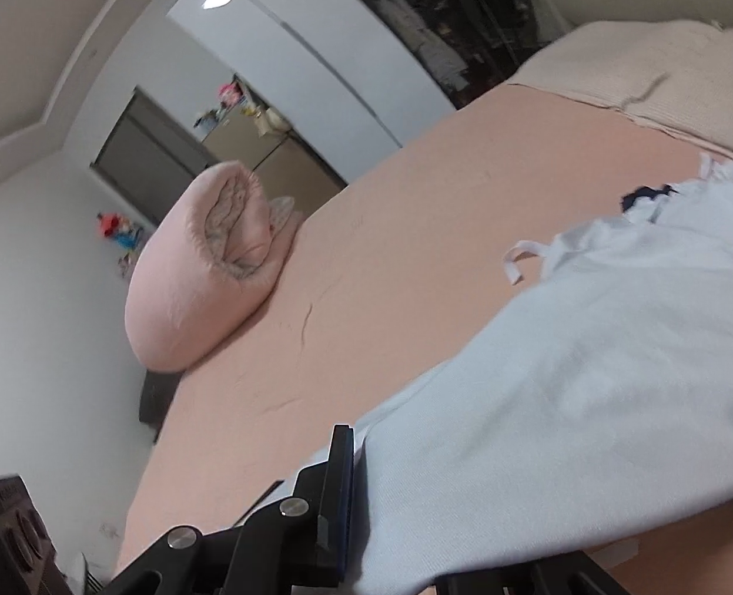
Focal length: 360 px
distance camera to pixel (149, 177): 256.5 centimeters.
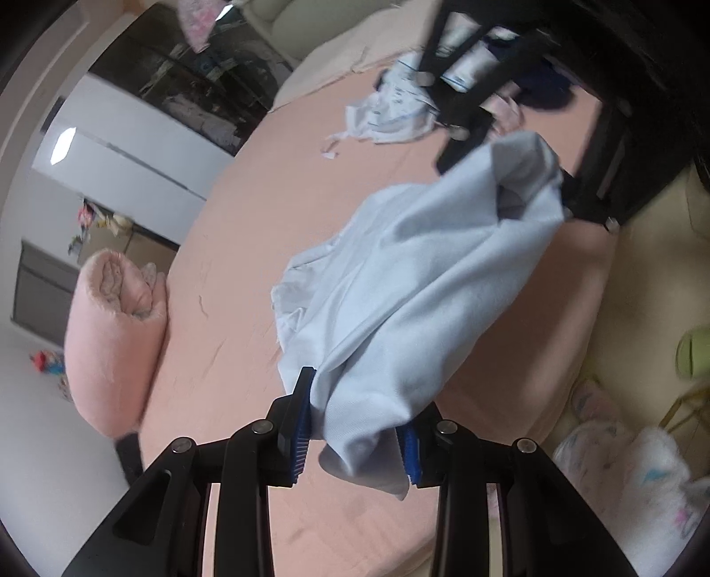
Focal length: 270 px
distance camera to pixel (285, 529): 22.0 centimeters.
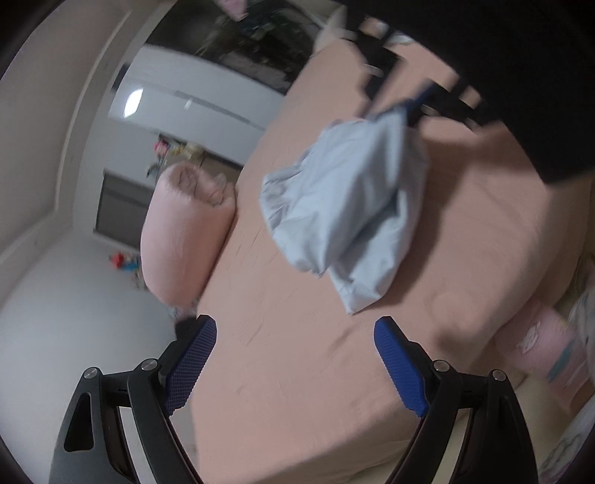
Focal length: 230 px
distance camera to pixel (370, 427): 14.2 centimeters.
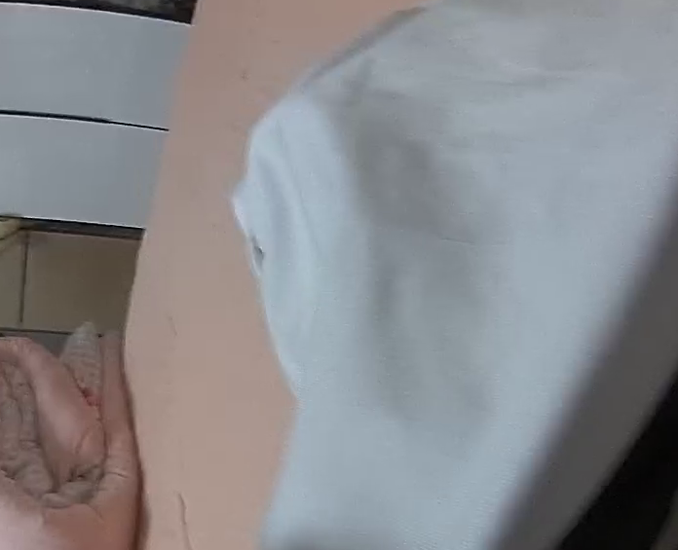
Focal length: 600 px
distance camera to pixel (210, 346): 70.8 centimeters.
